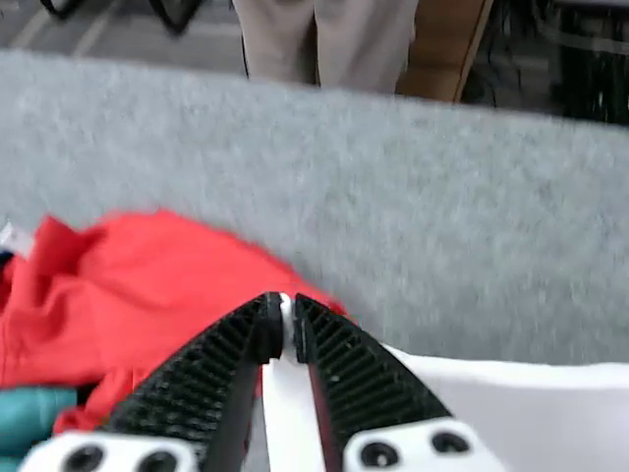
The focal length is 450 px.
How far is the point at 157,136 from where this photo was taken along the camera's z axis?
1.162 feet

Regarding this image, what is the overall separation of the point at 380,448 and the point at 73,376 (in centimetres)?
22.2

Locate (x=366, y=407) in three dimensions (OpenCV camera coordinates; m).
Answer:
(0.012, 0.034, 0.085)

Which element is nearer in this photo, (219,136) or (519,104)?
(219,136)

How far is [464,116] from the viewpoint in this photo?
1.089 feet

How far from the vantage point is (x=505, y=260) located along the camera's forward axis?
27.7cm

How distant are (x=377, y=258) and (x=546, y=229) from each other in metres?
0.108

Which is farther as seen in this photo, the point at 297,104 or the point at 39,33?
the point at 39,33

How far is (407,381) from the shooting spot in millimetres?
92

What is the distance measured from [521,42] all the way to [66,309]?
3.896 feet

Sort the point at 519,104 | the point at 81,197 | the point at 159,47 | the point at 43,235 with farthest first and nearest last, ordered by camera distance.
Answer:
the point at 159,47 > the point at 519,104 > the point at 81,197 > the point at 43,235

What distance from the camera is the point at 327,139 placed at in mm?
337

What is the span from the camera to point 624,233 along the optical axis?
278mm

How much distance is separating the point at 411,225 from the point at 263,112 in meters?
0.150

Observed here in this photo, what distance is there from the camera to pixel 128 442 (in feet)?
0.240

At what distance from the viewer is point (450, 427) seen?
0.077m

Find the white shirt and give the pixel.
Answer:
(472, 414)

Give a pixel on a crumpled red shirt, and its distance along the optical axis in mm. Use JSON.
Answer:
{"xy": [129, 285], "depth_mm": 273}

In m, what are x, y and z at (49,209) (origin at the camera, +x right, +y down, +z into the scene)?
(-0.187, -0.015, 0.331)
